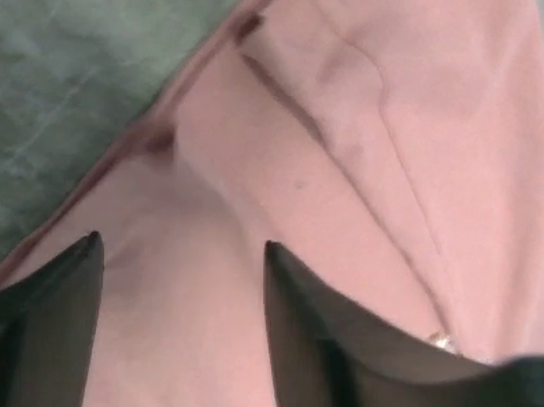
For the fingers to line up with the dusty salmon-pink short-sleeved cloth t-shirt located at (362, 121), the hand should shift 7 cm to the right.
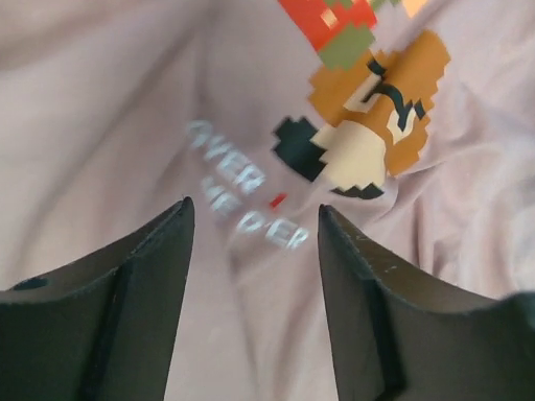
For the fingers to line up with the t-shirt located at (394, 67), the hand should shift 8 cm to the right.
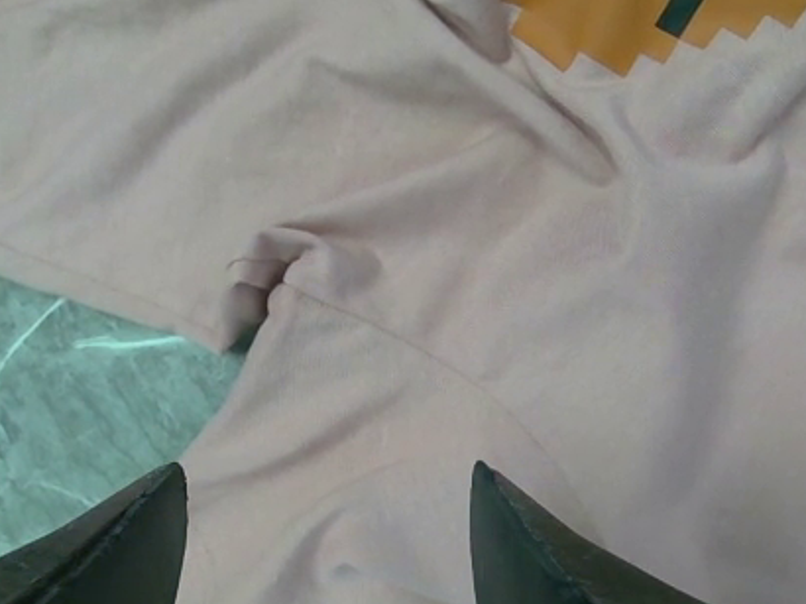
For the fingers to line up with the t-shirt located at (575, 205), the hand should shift 7 cm to the right.
